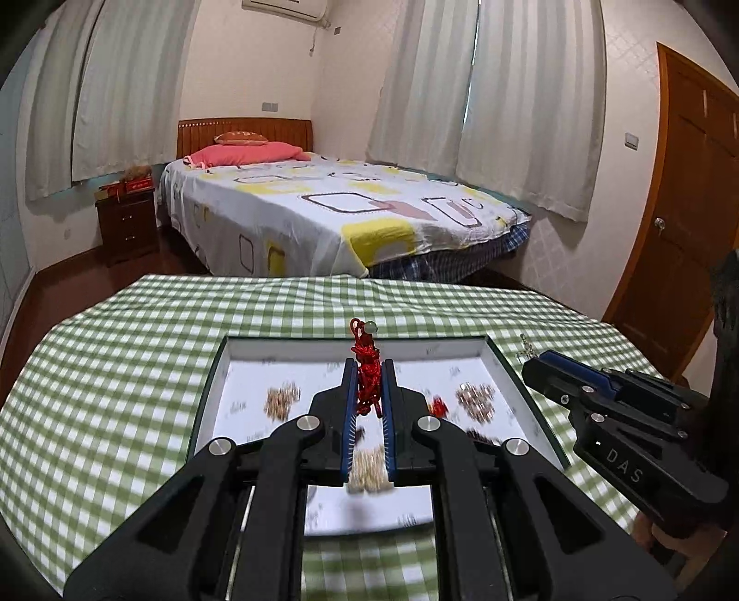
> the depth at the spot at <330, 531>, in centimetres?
16.3 centimetres
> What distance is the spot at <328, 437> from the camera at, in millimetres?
75 millimetres
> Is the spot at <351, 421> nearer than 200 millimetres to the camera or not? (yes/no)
yes
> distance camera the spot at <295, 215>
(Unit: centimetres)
61.8 centimetres
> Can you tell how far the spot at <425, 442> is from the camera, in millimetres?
72 millimetres
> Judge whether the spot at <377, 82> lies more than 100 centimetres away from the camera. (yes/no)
yes
